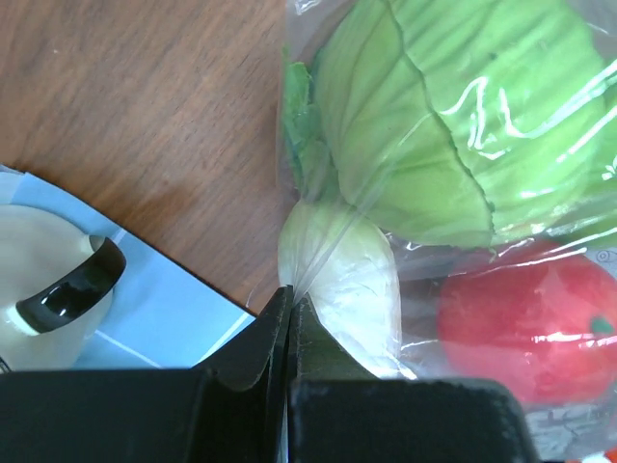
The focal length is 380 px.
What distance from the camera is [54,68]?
0.169m

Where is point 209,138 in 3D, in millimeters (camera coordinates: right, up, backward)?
(-52, 47, -185)

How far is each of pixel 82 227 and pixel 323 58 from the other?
150 millimetres

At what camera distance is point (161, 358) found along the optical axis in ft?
0.772

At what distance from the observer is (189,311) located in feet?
0.730

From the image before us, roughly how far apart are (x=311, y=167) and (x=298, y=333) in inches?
3.90

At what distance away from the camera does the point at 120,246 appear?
20.4 centimetres

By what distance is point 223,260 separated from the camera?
0.697 feet

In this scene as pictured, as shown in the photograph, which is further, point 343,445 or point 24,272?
point 24,272

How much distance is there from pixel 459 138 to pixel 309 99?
75 millimetres

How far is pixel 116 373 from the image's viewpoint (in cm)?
3.4

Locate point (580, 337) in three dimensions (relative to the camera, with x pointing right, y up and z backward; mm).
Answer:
(108, -42, -151)

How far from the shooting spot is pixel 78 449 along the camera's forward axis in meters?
0.030

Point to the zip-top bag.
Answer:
(482, 96)

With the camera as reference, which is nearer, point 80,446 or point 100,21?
point 80,446

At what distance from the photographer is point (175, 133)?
0.601ft

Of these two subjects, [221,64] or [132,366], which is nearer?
[221,64]

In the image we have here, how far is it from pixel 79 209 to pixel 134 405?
0.641ft
